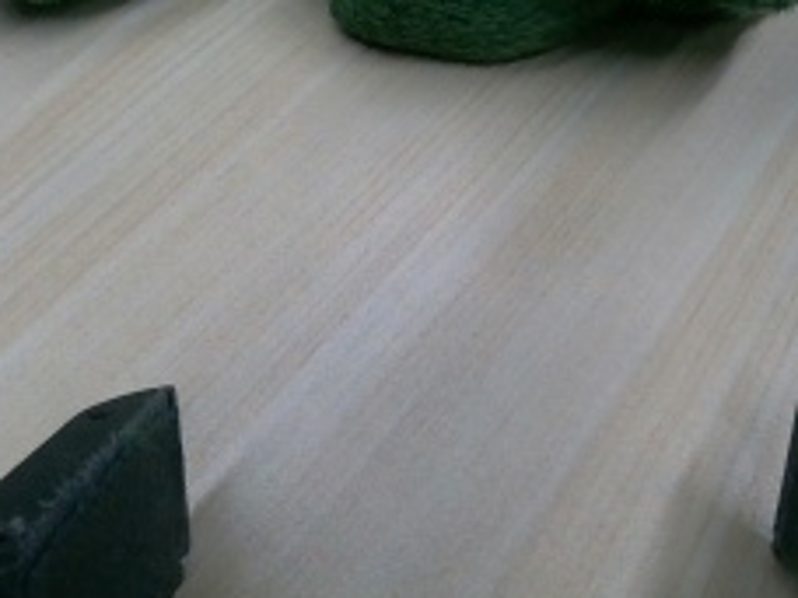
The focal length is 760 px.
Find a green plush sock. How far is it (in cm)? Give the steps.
Position in the image: (460, 12)
Endpoints: (334, 13), (610, 13)
Size in the image = 610 − 334 = 276 px
Physical size ≈ 5.4 cm
Depth = focal length × physical size ÷ size in the image = 760 × 5.4 ÷ 276 = 14.9 cm
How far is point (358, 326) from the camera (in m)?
0.120
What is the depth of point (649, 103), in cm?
14.3
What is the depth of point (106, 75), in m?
0.147
